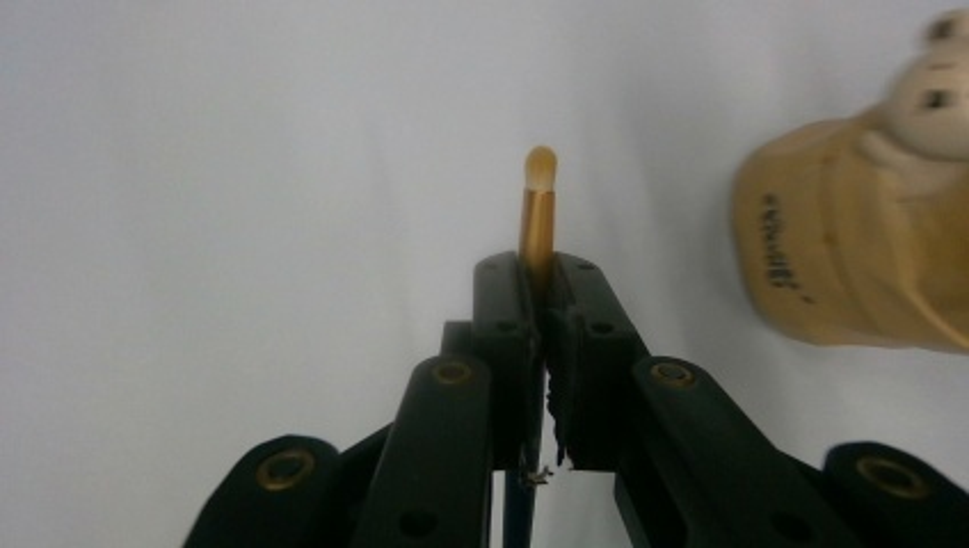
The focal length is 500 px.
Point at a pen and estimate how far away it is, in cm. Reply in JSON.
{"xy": [538, 206], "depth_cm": 9.8}
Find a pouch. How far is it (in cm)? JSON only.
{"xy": [853, 243], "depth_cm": 13.7}
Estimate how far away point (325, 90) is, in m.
0.211
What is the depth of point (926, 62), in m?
0.111
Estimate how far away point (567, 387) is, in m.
0.080
